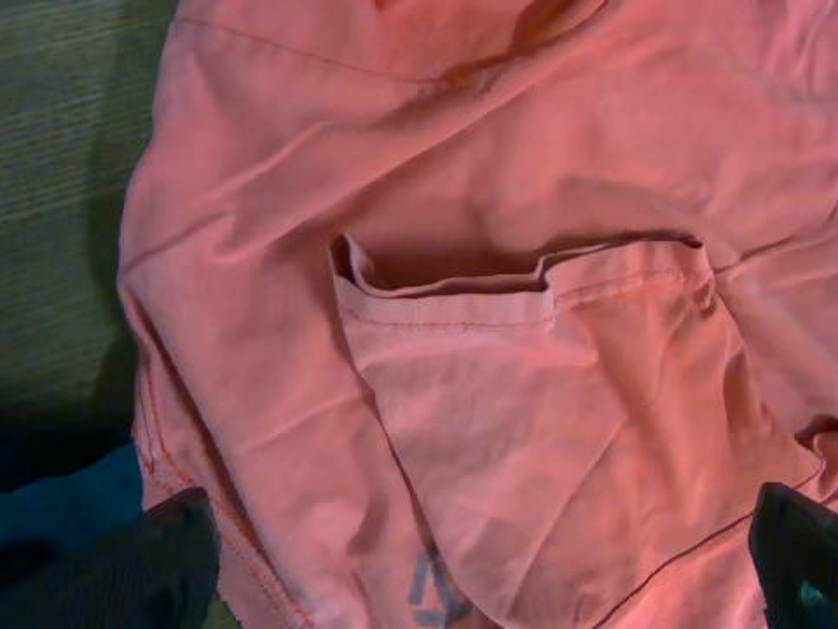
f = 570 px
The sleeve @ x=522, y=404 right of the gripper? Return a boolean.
true
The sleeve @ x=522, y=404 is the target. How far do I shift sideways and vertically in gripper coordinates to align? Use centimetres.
Move 1.4cm right and 6.6cm down.
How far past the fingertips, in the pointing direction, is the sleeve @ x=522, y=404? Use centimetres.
Around 12.7cm forward.
